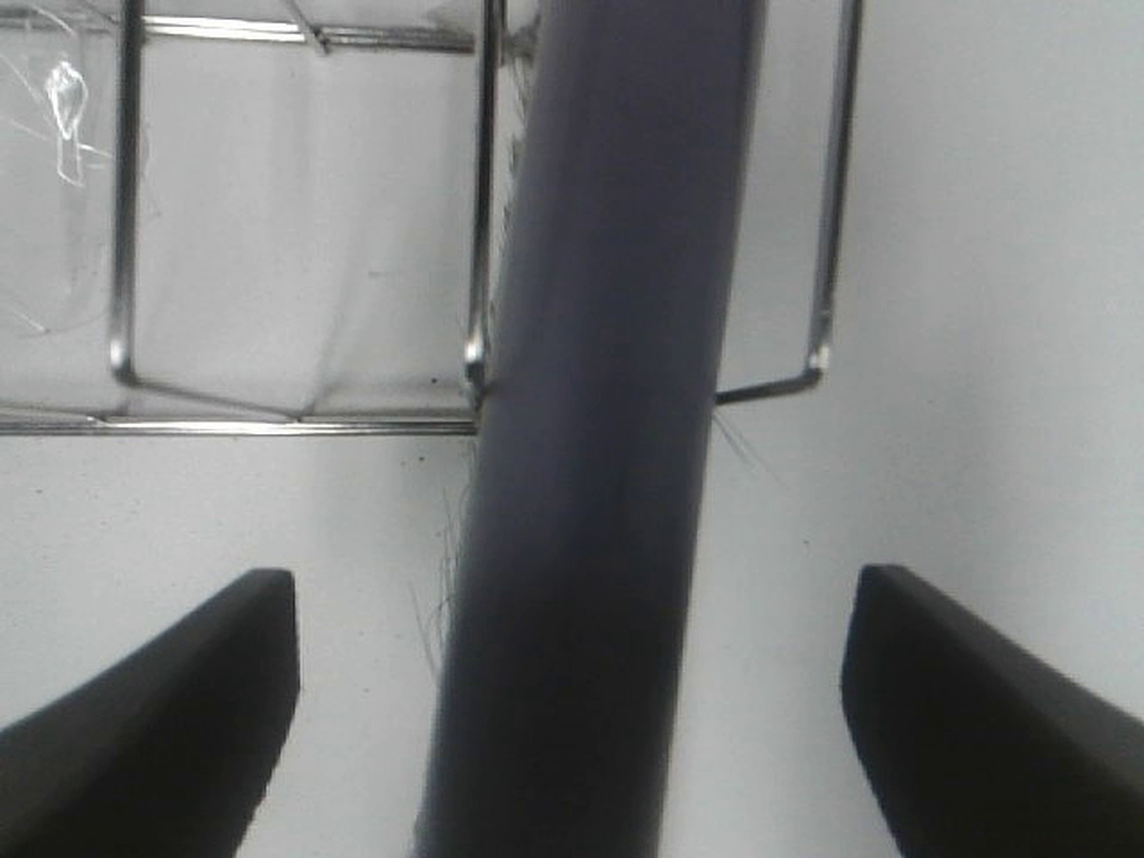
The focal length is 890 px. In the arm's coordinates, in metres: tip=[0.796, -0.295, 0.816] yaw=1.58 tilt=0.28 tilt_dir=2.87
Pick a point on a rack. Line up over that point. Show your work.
Rack: at (22, 419)
Spot straight below the gripper: (533, 494)
Offset right in the image ≈ -0.112 m
Offset up in the image ≈ 0.018 m
Image right, in the arm's axes = (cos(yaw), sin(yaw)) = (cos(1.58), sin(1.58)) = (-0.009, 1.000)
Image up, in the arm's axes = (-sin(yaw), cos(yaw)) = (-1.000, -0.009)
Move = offset right * image right + offset up * image up = -0.112 * (-0.009, 1.000) + 0.018 * (-1.000, -0.009) = (-0.017, -0.112) m
Target = tip + move = (0.796, -0.295) + (-0.017, -0.112) = (0.779, -0.407) m
Length of the move = sqrt((-0.017)^2 + (-0.112)^2) = 0.113 m
Lined up already (within 0.02 m)? 0.113 >= 0.02, so no
